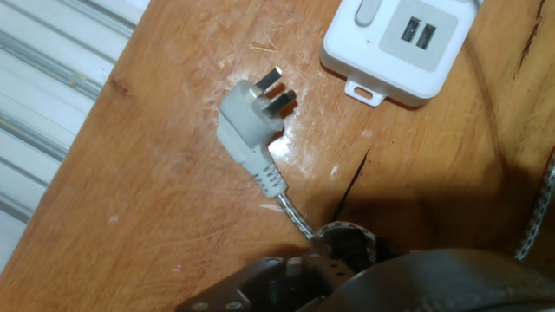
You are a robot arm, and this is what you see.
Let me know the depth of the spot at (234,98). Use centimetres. Looks like 22 centimetres.
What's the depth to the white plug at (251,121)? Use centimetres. Somewhere near 21 centimetres.
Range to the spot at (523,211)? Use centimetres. 24 centimetres or so.
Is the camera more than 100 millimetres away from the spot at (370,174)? yes
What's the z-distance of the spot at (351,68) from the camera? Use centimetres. 22 centimetres, roughly.
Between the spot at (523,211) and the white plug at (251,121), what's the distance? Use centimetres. Just about 17 centimetres.
